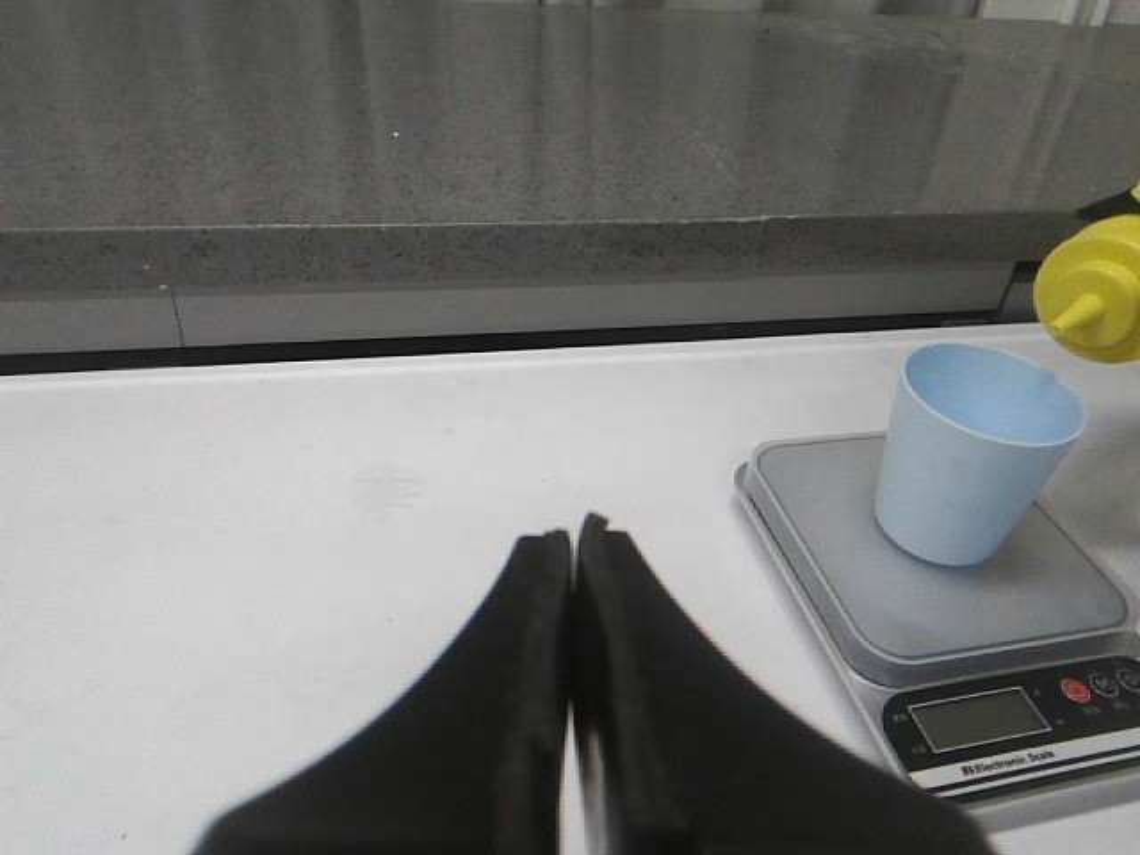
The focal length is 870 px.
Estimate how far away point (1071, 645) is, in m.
0.38
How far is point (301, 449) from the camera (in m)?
0.50
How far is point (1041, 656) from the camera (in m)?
0.38
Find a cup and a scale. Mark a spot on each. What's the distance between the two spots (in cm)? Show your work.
Cup: pixel (987, 467), depth ≈ 36.2 cm
Scale: pixel (991, 675), depth ≈ 37.8 cm
Offset across the image ≈ 9.1 cm
Depth offset = 37.8 − 36.2 = 1.6 cm
Distance = √(offset across the image² + depth offset²) = √(9.1² + 1.6²) = 9.2 cm
